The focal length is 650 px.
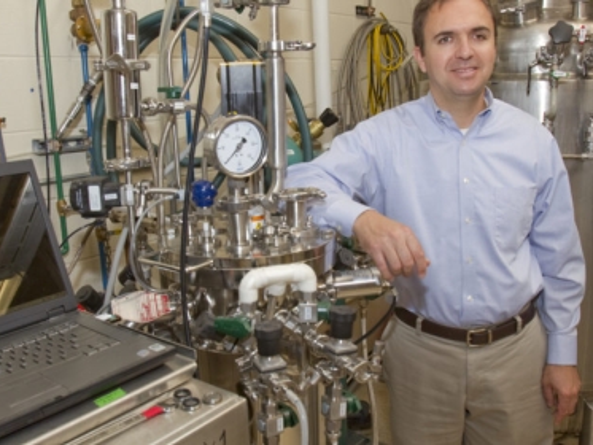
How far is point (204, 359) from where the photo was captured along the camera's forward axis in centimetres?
120

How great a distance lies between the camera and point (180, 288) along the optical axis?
1153 mm

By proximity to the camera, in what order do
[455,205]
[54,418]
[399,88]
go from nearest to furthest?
1. [54,418]
2. [455,205]
3. [399,88]

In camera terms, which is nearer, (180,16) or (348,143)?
(348,143)

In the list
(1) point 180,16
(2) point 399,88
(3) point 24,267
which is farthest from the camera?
(2) point 399,88

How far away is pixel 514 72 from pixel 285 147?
3.52 feet

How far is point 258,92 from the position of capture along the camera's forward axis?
1.40 metres

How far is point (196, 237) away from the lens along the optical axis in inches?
48.4

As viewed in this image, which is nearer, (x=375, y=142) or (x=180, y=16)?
(x=375, y=142)

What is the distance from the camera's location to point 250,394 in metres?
1.02

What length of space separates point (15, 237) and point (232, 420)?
0.47 metres

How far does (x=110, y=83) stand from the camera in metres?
1.32

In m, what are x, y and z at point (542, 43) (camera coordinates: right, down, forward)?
(0.75, -0.55, 2.00)

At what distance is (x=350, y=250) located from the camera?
1.49m

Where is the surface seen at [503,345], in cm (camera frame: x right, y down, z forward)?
(47, 28, 147)

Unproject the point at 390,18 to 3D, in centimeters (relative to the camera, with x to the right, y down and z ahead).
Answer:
(42, -92, 294)

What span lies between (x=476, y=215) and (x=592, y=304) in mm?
936

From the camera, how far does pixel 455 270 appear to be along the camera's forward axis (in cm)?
144

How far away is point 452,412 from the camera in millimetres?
1510

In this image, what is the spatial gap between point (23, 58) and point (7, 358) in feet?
3.02

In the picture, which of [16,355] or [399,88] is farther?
[399,88]

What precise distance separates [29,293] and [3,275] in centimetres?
5

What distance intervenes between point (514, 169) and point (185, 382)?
88 centimetres
